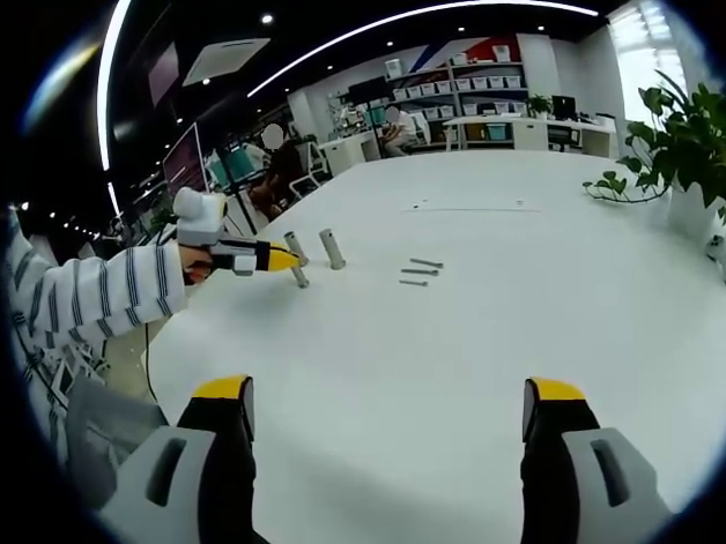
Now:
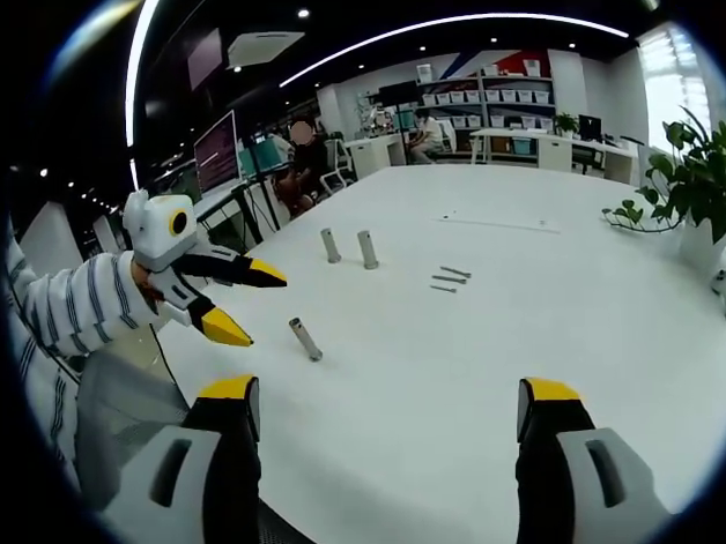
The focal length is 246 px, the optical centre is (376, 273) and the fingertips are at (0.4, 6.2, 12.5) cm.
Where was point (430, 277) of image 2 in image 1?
[400, 272]
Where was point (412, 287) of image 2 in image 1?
[381, 283]
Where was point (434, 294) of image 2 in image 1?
[405, 290]
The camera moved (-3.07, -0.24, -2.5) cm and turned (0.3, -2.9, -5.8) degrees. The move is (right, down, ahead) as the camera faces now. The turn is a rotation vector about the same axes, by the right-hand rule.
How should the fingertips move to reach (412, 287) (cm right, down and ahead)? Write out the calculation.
Same point in image 1: (381, 283)
Lens distortion: small
Corrected for the turn = (381, 283) rotated by (-0.3, 2.9, 5.8) degrees = (392, 285)
Parallax in x = 392 - 412 = -20 px
Pixels from centre = 392 - 376 = 16 px
Depth = (focal length · move right - pixels from centre · move ahead) / parallax = (246 · (-3.07) - 16 · (-2.5)) / (-20) = (-755.22 - (-40)) / (-20) = -715.22 / (-20) = 35.8 cm
Right of the camera = (x - centre x) · depth / focal length = (412 - 376) · 35.8 / 246 = 5.2 cm
Down from the camera = (y - centre y) · depth / focal length = (287 - 273) · 35.8 / 246 = 2.0 cm
Offset = (right, down, depth) - fingertips = (5.2, 2.0, 35.8) - (0.4, 6.2, 12.5) = (4.8, -4.2, 23.3) cm
Would closing now pinch that exact spot? no
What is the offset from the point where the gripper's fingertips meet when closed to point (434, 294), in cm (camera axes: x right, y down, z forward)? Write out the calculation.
Same point in image 1: (405, 290)
Lens distortion: too large to triangulate
Estimated depth ≈ 33.2 cm
Right of the camera ≈ 8.0 cm
Down from the camera ≈ 2.9 cm
Offset = (right, down, depth) - fingertips = (8.0, 2.9, 33.2) - (0.4, 6.2, 12.5) = (7.6, -3.3, 20.7) cm
Would closing now pinch that exact spot? no
